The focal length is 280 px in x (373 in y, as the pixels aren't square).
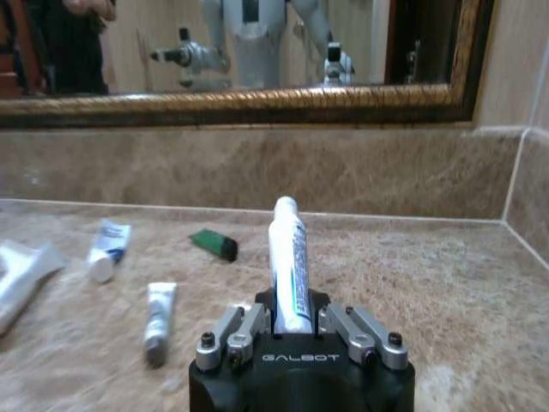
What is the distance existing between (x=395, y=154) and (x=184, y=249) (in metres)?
0.38

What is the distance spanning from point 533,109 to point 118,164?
2.479ft

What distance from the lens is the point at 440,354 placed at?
295 millimetres

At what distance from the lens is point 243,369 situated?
0.392 feet

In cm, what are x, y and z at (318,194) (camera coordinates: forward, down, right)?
(53.3, -2.6, 7.8)

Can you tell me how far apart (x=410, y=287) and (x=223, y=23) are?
1261 mm

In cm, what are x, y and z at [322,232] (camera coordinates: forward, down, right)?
(49.4, 2.5, 7.9)

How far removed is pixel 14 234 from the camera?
53.8 centimetres

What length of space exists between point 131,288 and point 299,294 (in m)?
0.30

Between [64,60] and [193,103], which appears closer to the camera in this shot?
[193,103]

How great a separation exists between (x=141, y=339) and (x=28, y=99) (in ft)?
1.73

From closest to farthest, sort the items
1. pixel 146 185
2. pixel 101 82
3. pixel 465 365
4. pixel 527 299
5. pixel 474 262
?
pixel 465 365
pixel 527 299
pixel 474 262
pixel 146 185
pixel 101 82

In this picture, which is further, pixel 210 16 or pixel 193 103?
pixel 210 16

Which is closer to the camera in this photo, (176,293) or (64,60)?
(176,293)

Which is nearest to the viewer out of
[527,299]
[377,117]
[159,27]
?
[527,299]

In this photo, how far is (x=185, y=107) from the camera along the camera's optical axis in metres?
0.53

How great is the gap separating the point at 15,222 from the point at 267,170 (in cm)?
53.1

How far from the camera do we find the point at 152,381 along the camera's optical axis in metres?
0.28

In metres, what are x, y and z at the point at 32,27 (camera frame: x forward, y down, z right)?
(1.338, -0.668, -1.178)

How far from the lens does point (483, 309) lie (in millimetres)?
341

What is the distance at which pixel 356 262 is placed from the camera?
0.43 m

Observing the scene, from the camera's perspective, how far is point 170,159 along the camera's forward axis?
1.874 ft

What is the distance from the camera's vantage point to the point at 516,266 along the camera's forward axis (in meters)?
0.39
